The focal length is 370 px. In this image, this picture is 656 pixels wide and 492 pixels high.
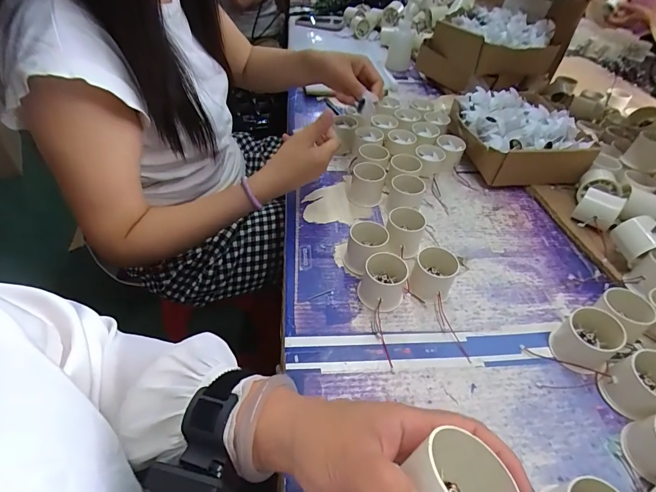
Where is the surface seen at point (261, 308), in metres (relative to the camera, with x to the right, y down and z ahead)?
(-0.167, 0.158, 0.923)

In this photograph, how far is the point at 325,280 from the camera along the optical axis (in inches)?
18.66

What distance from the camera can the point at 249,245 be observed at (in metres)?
0.68

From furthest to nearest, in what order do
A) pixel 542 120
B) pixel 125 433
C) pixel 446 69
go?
1. pixel 446 69
2. pixel 542 120
3. pixel 125 433

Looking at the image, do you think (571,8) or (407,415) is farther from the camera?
(571,8)

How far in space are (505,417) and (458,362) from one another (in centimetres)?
6.7

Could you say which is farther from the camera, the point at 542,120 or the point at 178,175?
the point at 542,120

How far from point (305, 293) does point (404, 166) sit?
0.29m

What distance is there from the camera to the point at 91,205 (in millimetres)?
461

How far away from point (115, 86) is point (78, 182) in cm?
13.6

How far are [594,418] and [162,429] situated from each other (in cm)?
40.3

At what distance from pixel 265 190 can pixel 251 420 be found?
33.7 cm

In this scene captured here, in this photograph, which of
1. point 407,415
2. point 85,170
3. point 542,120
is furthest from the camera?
point 542,120

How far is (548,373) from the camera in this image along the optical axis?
0.40 metres

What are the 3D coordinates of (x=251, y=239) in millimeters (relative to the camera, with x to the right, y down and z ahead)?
(-142, -13, 679)

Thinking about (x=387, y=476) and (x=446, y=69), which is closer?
(x=387, y=476)

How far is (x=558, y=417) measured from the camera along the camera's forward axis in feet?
1.21

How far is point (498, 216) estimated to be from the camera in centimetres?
59.3

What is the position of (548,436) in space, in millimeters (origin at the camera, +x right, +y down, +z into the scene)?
(215, 186, 357)

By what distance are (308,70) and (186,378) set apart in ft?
1.80

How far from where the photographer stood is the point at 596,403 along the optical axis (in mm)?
375

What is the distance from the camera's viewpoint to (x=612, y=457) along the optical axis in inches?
13.53

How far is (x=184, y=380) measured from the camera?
0.925 ft
